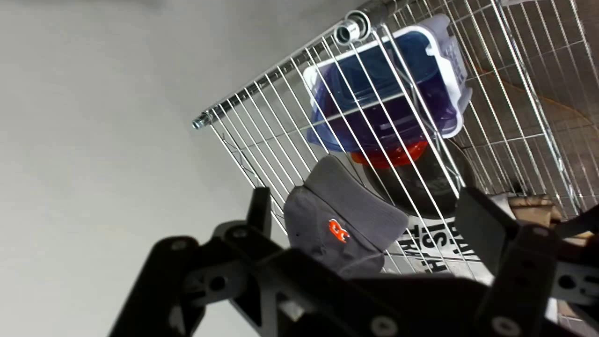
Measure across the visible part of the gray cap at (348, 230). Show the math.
True size ≈ 17.5 cm
Edge pixels: (295, 187), (383, 259)
Apparent size = √((383 − 295)² + (259 − 187)²) = 114 px
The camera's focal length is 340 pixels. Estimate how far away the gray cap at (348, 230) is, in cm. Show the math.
Depth = focal length × true size ÷ apparent size = 340 × 17.5 ÷ 114 = 52.2 cm
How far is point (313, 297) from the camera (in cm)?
8.0
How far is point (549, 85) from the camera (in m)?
1.163
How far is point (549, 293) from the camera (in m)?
0.082
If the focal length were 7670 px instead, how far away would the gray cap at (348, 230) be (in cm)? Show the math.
Depth = focal length × true size ÷ apparent size = 7670 × 17.5 ÷ 114 = 1177.4 cm
